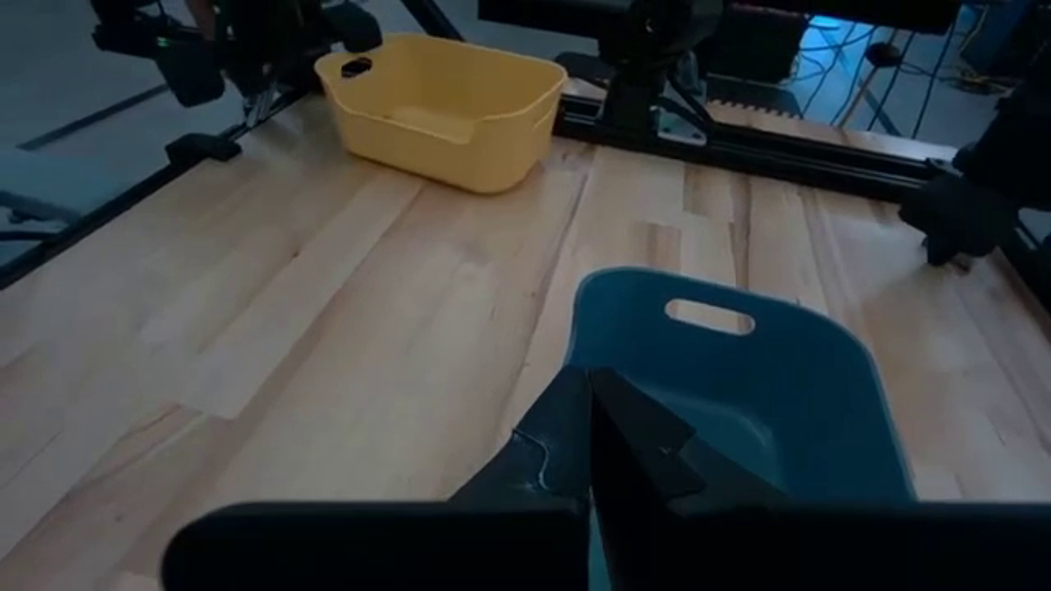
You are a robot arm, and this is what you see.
- Imagine wiping the image blank with a sideways stroke beginning at the right border. Does the blue tray at (x=775, y=391) vanish ahead of the centre point?
- yes
- For the shortest reach from an image edge to the blue tray at (x=775, y=391), should the arm enter from the right or left edge?
- right
